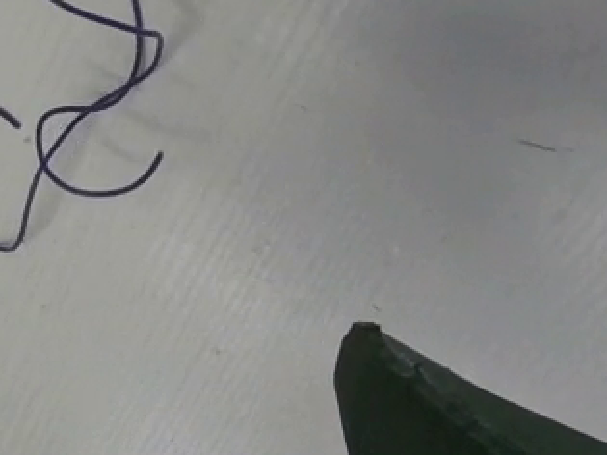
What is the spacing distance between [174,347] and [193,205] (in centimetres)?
5.3

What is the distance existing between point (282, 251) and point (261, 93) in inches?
2.00

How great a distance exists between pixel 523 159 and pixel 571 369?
0.209ft

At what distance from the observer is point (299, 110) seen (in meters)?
0.26

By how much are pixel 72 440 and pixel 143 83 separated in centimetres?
14.3

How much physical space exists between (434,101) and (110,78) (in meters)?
0.10

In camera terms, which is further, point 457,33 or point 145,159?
point 145,159

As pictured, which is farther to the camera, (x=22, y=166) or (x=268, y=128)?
(x=22, y=166)

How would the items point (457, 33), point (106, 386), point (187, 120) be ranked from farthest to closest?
point (106, 386) > point (187, 120) > point (457, 33)

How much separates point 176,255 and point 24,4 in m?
0.10

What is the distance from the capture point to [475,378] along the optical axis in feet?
0.88

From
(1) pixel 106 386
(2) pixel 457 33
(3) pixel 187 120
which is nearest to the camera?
(2) pixel 457 33

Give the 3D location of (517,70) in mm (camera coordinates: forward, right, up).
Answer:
(244, 56, 43)

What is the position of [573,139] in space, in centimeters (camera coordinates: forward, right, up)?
(24.5, 7.1, 2.4)

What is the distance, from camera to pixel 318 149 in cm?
26.1

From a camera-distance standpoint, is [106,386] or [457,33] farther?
[106,386]

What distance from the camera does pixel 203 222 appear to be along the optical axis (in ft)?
0.91

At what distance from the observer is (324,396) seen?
0.928 feet

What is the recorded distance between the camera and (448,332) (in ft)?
0.88

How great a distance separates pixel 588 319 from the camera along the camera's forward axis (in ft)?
0.84

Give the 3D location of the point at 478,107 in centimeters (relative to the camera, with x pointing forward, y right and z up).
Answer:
(24.8, 4.7, 3.4)

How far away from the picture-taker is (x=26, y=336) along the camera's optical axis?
1.002ft

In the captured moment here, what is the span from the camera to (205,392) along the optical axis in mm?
293
